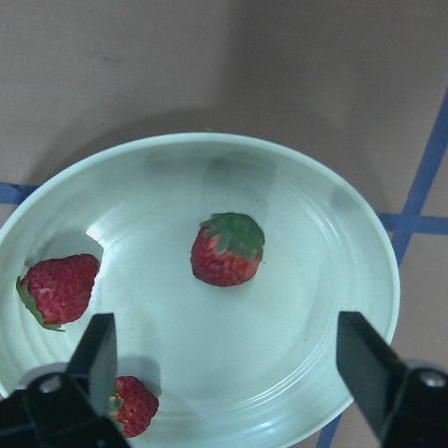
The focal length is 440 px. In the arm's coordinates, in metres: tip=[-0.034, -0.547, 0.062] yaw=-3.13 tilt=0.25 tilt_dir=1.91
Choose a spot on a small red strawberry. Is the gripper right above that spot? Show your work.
Small red strawberry: pixel (133, 403)
Spot straight below the gripper: (213, 266)
Error right in the image ≈ -0.043 m
Error up in the image ≈ -0.078 m
Image right, in the arm's axes = (cos(yaw), sin(yaw)) = (cos(-3.13), sin(-3.13)) = (-1.000, -0.012)
Image up, in the arm's axes = (-sin(yaw), cos(yaw)) = (0.012, -1.000)
Move = error right · image right + error up · image up = -0.043 · (-1.000, -0.012) + (-0.078) · (0.012, -1.000) = (0.042, 0.079) m
New position = tip + move = (-0.034, -0.547) + (0.042, 0.079) = (0.008, -0.468) m
Length of the move = √(0.042² + 0.079²) = 0.089 m
Lined up (within 0.02 m)? 0.089 ≥ 0.02, so no
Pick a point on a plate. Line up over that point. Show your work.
Plate: pixel (238, 358)
Spot straight below the gripper: (213, 266)
Error right in the image ≈ 0.015 m
Error up in the image ≈ -0.068 m
Image right, in the arm's axes = (cos(yaw), sin(yaw)) = (cos(-3.13), sin(-3.13)) = (-1.000, -0.012)
Image up, in the arm's axes = (-sin(yaw), cos(yaw)) = (0.012, -1.000)
Move = error right · image right + error up · image up = 0.015 · (-1.000, -0.012) + (-0.068) · (0.012, -1.000) = (-0.016, 0.068) m
New position = tip + move = (-0.034, -0.547) + (-0.016, 0.068) = (-0.050, -0.479) m
Length of the move = √((-0.016)² + 0.068²) = 0.070 m
Lined up before the move (within 0.02 m)? 0.070 ≥ 0.02, so no
